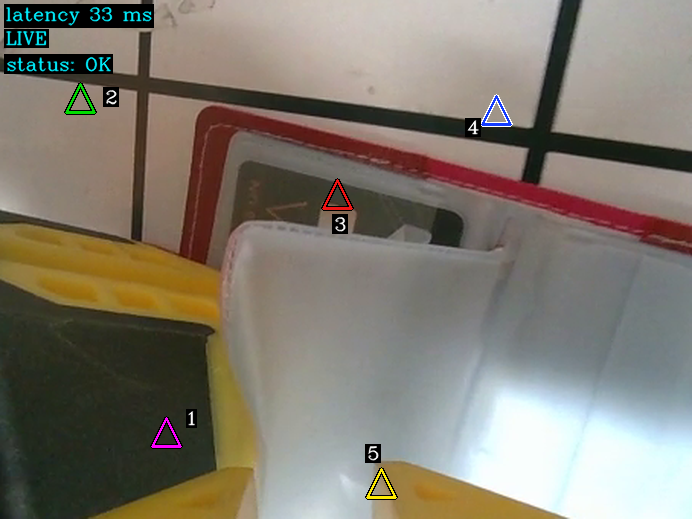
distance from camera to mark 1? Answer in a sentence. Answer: It's 4 in away.
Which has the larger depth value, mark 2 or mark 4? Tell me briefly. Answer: Looks like mark 2.
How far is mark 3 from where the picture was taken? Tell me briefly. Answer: 6 in or so.
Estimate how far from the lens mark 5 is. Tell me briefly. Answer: Somewhere near 3 in.
